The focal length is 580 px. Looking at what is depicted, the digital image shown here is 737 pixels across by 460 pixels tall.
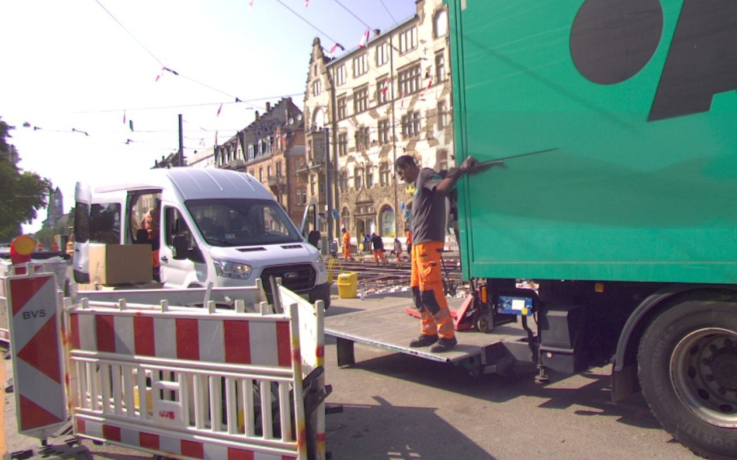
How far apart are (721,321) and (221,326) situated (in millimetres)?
3974

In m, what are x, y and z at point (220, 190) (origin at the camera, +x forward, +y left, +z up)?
(10.01, 2.47, 0.65)

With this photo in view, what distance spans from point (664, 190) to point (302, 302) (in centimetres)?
600

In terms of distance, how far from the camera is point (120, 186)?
36.1 feet

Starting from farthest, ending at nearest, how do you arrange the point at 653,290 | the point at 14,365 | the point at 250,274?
the point at 250,274 > the point at 14,365 > the point at 653,290

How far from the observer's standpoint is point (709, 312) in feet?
10.8

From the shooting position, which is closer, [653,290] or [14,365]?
[653,290]

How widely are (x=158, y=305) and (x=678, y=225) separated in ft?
14.5

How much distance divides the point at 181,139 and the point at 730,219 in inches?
1398

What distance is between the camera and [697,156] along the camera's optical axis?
333 cm

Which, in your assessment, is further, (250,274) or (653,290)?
(250,274)

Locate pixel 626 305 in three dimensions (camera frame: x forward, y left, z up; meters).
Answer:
(3.83, -1.76, -0.50)

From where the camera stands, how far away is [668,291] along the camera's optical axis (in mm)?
3468

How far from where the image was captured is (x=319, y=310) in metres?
8.63

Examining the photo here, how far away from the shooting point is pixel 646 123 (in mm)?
3543

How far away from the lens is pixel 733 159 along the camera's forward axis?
10.4ft

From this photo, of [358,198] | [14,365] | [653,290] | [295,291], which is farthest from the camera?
[358,198]

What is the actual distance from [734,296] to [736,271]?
14 centimetres

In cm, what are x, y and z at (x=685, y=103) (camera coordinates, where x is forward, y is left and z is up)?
(336, -190, 74)

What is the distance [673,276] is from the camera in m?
3.45

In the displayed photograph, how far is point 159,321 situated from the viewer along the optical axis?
556 cm

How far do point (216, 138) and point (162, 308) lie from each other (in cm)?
1685

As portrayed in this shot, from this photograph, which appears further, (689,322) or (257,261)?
(257,261)
